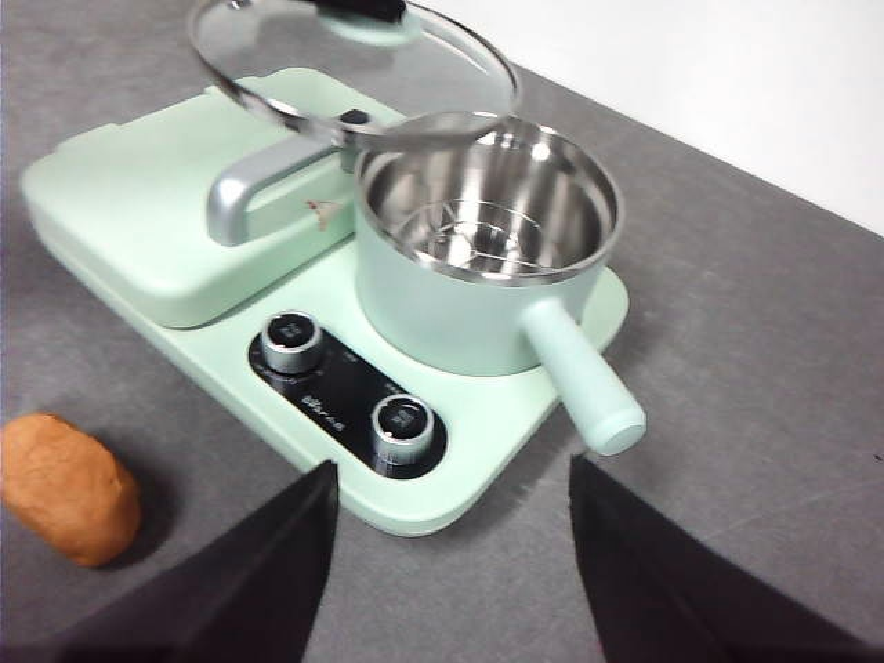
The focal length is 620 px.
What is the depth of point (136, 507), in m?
0.33
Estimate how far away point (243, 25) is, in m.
0.38
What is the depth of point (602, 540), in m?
0.10
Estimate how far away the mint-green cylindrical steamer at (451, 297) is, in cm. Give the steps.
Actual size: about 14.2 cm
Edges: (362, 307), (594, 282)
Size in pixels = sqrt((594 - 362)^2 + (307 - 282)^2) = 233 px
Distance = focal length * actual size / size in pixels = 620 * 14.2 / 233 = 37.8 cm
